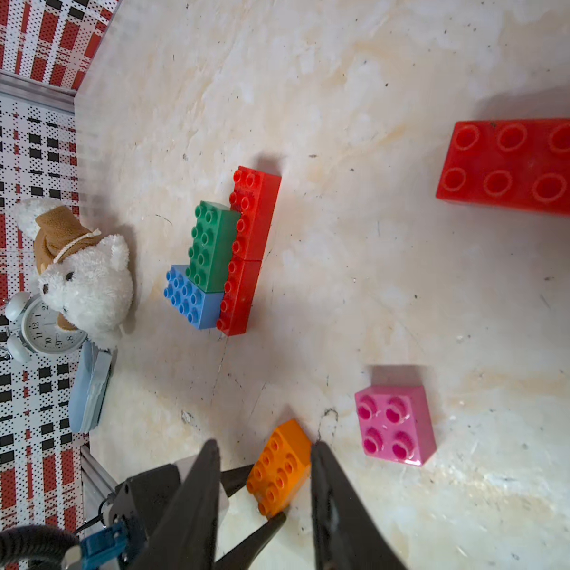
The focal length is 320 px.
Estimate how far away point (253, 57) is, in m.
0.269
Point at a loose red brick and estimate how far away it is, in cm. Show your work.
Location: (552, 167)
Edges: (555, 118), (559, 215)
Span in the image = sqrt((559 - 555)**2 + (215 - 118)**2) = 97 px
Real span ~ 3.4 cm
Distance from the camera = focal length * real span / span in the image = 320 * 3.4 / 97 = 11.2 cm
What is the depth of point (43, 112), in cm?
72.1
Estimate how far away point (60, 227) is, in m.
0.468
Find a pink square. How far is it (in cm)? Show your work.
Location: (393, 424)
Edges: (360, 431), (431, 419)
Span in the image = sqrt((431 - 360)**2 + (431 - 419)**2) = 72 px
Real span ~ 3.7 cm
Distance from the camera = focal length * real span / span in the image = 320 * 3.7 / 72 = 16.4 cm
